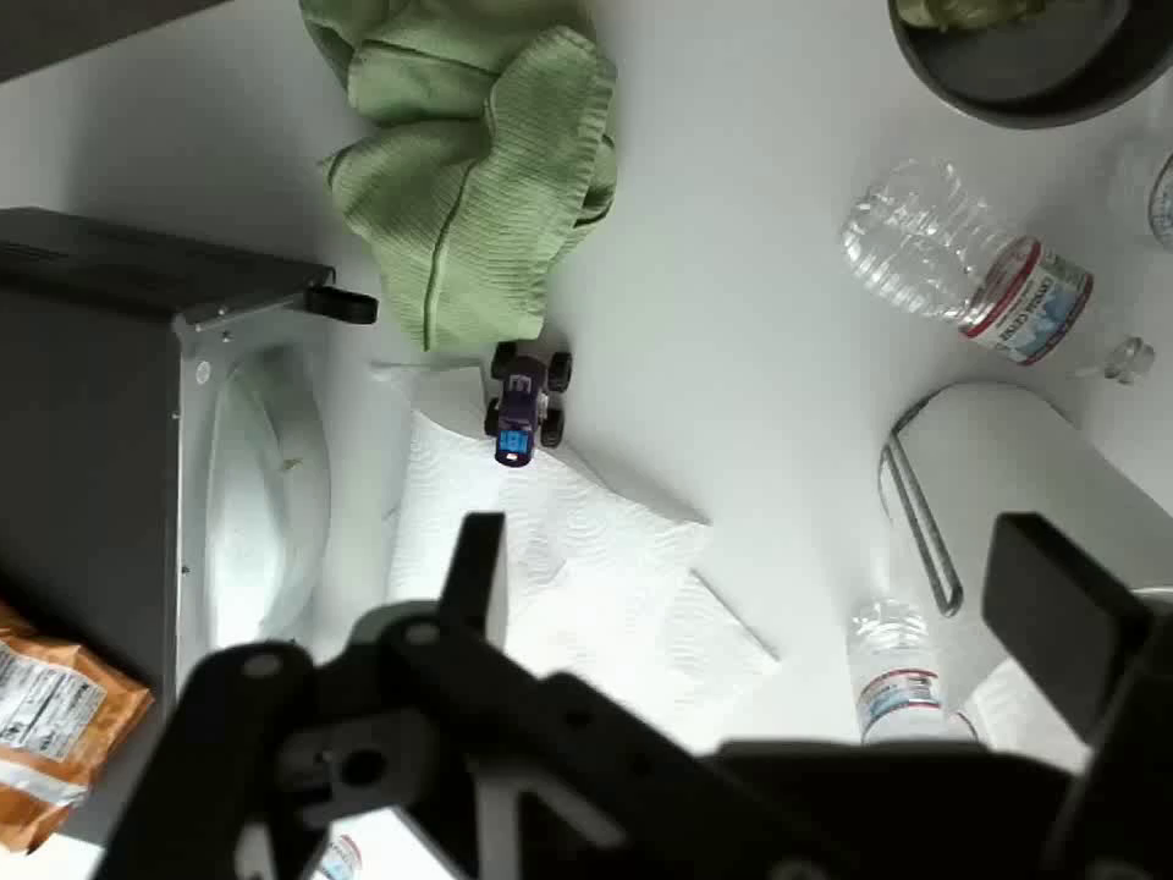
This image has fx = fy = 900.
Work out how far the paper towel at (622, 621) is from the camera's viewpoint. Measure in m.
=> 0.669
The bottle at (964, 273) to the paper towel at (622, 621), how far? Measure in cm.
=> 33.5
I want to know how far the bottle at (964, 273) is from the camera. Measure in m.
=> 0.551
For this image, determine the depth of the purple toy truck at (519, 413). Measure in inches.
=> 23.3
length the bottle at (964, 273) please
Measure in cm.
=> 18.8
